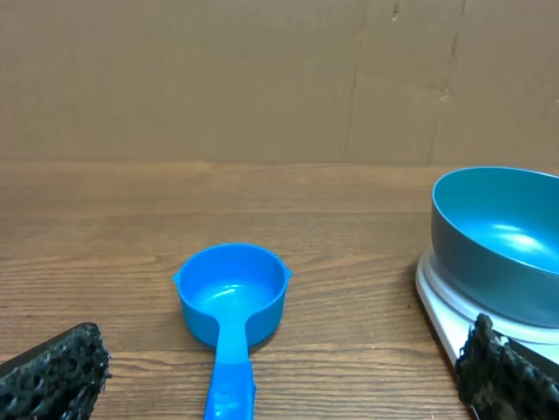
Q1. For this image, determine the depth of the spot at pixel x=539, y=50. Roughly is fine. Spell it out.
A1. Fifty-six centimetres

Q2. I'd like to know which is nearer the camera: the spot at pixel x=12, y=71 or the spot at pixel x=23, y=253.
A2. The spot at pixel x=23, y=253

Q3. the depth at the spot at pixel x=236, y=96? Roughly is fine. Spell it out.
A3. Fifty-seven centimetres

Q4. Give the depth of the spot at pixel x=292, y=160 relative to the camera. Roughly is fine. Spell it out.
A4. Sixty-three centimetres

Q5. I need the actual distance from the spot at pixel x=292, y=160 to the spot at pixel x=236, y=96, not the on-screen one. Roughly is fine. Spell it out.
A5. Fourteen centimetres

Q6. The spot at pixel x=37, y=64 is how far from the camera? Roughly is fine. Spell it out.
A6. Fifty-four centimetres

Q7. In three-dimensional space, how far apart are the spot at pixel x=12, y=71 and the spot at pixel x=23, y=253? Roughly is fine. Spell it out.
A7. Thirty-one centimetres

